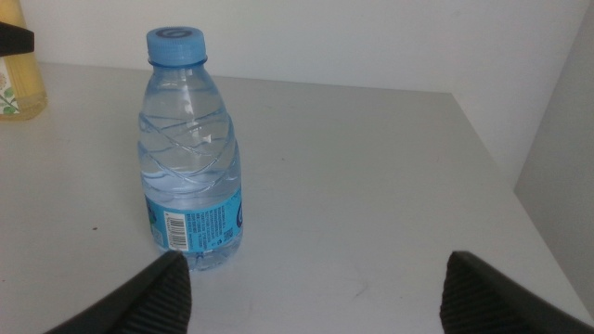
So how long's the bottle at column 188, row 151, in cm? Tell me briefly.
From one end to the other, the bottle at column 188, row 151 is roughly 16.2 cm.
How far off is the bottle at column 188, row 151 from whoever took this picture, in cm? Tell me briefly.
The distance between the lens and the bottle at column 188, row 151 is 25.0 cm.
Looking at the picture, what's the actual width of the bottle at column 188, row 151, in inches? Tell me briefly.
To fit around the bottle at column 188, row 151, the fingers should spread 2.4 in.
